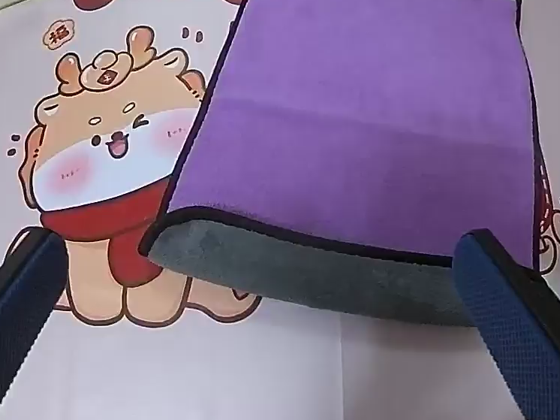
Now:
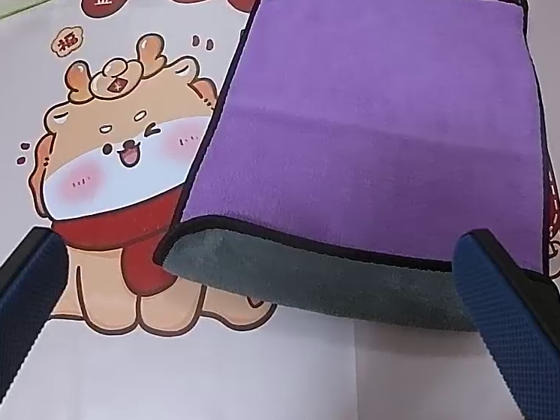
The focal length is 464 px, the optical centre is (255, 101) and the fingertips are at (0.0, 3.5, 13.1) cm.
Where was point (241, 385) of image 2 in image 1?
[230, 377]
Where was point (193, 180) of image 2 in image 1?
[180, 171]
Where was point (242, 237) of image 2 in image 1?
[228, 228]
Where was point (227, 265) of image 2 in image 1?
[213, 257]
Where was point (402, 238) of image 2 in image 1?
[393, 232]
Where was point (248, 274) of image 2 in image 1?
[234, 266]
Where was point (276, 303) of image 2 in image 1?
[261, 295]
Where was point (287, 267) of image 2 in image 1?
[274, 259]
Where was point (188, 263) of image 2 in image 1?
[173, 254]
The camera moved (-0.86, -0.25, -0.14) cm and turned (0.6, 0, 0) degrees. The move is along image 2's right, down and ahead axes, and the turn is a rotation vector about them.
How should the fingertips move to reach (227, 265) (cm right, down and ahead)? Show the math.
Match in image 1: (213, 257)
Lens distortion: small
Corrected for the turn = (213, 257) rotated by (-0.6, 0, 0) degrees = (213, 262)
Shift in x = 213 - 227 = -14 px
Pixels from centre = 213 - 255 = -42 px
Depth = (focal length × move right - pixels from centre × move ahead) / shift = (464 × (-0.86) - (-42) × (-0.14)) / (-14) = (-399.04 - 5.88) / (-14) = -404.92 / (-14) = 28.9 cm
Right of the camera ≈ -1.8 cm
Down from the camera ≈ 10.7 cm
Offset = (right, down, depth) - fingertips = (-1.8, 10.7, 28.9) - (0.0, 3.5, 13.1) = (-1.8, 7.2, 15.8) cm
Between the fingers? no
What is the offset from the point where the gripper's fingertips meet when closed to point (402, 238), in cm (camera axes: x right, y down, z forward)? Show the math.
Match in image 1: (393, 232)
Lens distortion: too large to triangulate
Estimated depth ≈ 31.7 cm
Right of the camera ≈ 10.8 cm
Down from the camera ≈ 10.1 cm
Offset = (right, down, depth) - fingertips = (10.8, 10.1, 31.7) - (0.0, 3.5, 13.1) = (10.8, 6.6, 18.6) cm
Between the fingers? no
